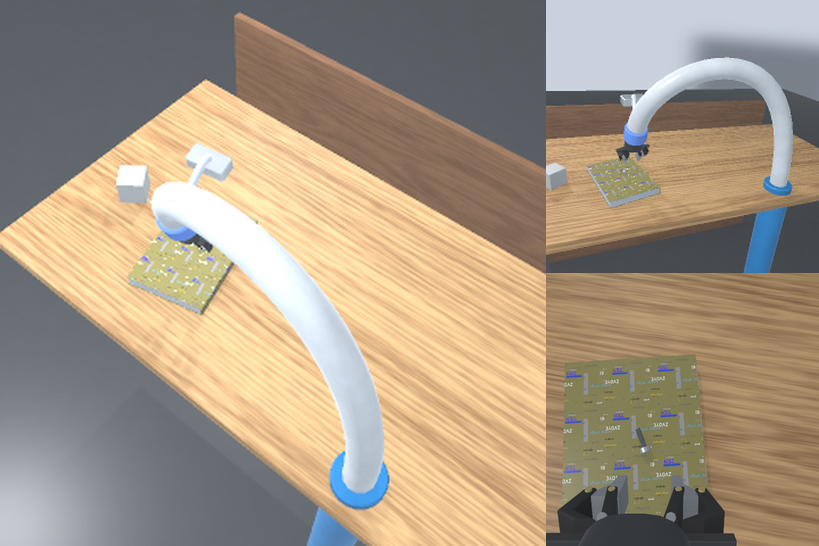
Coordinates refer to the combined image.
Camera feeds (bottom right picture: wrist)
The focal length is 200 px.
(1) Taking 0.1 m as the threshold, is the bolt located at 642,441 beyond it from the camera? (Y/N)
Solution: Y
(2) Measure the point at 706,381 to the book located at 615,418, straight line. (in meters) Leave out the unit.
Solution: 0.120
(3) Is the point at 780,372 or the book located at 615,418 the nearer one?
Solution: book located at 615,418
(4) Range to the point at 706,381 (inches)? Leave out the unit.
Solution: 10.2
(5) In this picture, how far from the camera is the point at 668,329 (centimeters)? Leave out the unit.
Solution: 26.8
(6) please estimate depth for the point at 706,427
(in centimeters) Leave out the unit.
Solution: 24.9
